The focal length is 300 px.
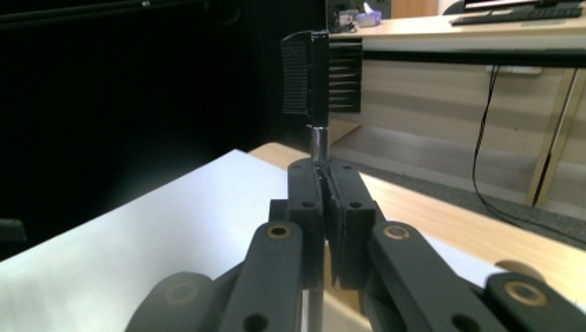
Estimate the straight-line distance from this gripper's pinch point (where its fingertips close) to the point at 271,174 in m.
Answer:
0.456

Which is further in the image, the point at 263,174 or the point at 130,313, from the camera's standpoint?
the point at 263,174

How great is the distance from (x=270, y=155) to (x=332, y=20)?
1.414 metres

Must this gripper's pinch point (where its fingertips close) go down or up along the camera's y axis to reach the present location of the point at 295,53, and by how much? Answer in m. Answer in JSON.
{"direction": "up", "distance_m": 0.043}

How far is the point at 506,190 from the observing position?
141.5cm

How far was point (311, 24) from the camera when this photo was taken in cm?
134.3

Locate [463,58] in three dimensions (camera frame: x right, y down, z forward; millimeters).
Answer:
(515, -320, 897)

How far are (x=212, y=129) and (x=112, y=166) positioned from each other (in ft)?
1.416

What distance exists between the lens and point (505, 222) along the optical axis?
127.0 centimetres

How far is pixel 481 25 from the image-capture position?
1217mm

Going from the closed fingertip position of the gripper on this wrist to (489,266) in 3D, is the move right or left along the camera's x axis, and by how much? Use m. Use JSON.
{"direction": "right", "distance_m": 0.210}

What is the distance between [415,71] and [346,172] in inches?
57.42

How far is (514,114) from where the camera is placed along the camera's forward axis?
118.9cm

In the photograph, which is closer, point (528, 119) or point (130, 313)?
point (130, 313)

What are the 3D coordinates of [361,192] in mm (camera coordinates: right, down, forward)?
(19, 8, 82)

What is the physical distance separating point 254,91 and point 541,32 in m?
1.112

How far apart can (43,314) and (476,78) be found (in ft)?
4.777

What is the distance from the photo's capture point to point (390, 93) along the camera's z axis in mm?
1514

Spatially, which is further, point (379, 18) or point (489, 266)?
point (379, 18)

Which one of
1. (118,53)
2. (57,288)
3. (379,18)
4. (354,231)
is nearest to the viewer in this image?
(354,231)

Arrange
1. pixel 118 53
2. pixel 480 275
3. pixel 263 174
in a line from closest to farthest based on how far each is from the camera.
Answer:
pixel 480 275 → pixel 263 174 → pixel 118 53

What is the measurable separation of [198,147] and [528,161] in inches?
61.67

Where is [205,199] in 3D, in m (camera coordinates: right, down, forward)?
(-0.152, 0.061, 0.525)

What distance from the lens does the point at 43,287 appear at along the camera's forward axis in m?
0.399

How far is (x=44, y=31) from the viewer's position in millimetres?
879

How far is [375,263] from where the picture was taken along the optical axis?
6.8 cm

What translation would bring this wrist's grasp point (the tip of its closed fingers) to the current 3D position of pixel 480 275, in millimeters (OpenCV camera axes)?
(194, 113, 209)
